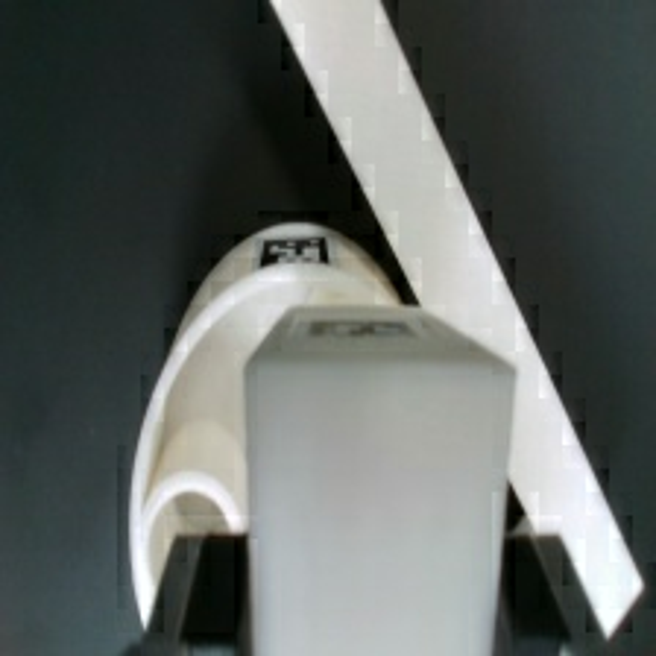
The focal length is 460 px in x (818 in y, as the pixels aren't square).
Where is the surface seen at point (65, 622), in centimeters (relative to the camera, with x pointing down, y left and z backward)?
(6.4, 10.1, -17.6)

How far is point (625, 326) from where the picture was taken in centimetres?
17.0

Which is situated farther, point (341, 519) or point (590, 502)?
point (590, 502)

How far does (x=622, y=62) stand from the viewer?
0.501ft

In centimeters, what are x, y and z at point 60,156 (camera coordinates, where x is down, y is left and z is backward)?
(-2.9, 8.6, -14.6)

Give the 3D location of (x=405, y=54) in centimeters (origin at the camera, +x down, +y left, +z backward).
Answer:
(-4.8, -2.3, -14.8)

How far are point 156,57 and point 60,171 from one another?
38 mm

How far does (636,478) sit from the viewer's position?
0.595 ft

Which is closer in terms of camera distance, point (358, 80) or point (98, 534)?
point (358, 80)

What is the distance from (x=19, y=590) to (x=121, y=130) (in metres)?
0.106

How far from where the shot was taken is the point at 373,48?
0.117 metres

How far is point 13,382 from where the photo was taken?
158mm

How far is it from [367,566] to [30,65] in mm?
136

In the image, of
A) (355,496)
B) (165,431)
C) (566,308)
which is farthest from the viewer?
(566,308)

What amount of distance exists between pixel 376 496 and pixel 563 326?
0.410ft

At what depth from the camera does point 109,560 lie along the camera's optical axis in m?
0.172

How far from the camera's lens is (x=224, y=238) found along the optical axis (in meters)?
0.154

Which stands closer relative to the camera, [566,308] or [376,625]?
[376,625]

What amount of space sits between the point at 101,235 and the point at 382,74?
0.096 metres

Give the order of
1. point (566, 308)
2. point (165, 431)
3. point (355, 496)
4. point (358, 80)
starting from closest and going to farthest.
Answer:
1. point (355, 496)
2. point (358, 80)
3. point (165, 431)
4. point (566, 308)

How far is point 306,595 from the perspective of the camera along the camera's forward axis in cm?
7.2

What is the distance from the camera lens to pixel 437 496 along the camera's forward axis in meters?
0.071
